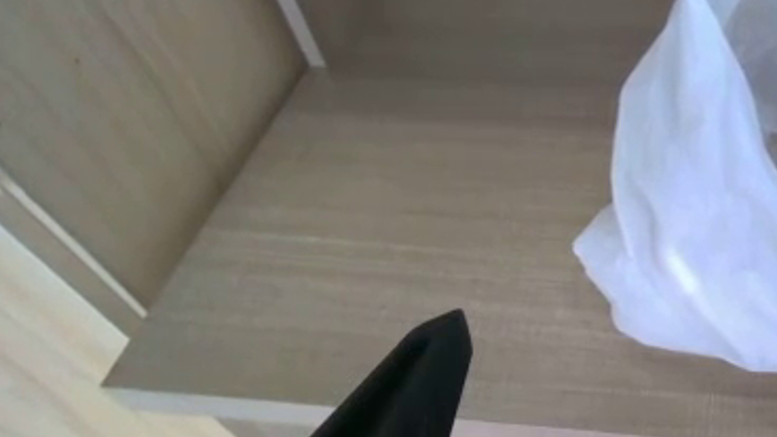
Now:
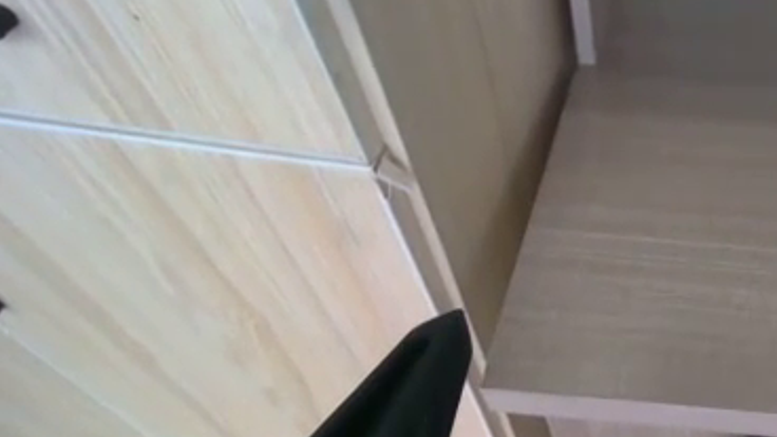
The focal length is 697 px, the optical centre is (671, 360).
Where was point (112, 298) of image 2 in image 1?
out of view
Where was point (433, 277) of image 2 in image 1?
[86, 277]
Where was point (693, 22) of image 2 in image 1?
[440, 24]
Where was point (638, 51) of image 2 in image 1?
[375, 54]
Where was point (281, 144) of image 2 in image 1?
out of view
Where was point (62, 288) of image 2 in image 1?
out of view
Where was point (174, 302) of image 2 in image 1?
out of view
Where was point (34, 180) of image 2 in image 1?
out of view
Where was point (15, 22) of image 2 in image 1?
out of view
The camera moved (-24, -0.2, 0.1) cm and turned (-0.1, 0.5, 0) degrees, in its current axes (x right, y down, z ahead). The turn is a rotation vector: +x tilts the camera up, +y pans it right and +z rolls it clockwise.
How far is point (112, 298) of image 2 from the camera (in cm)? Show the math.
Same point in image 1: out of view, so can't triangulate
Depth by eye ≈ 53.0 cm
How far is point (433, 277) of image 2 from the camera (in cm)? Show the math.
Same point in image 1: (86, 277)
Lens distortion: too large to triangulate
Depth by eye ≈ 44.6 cm
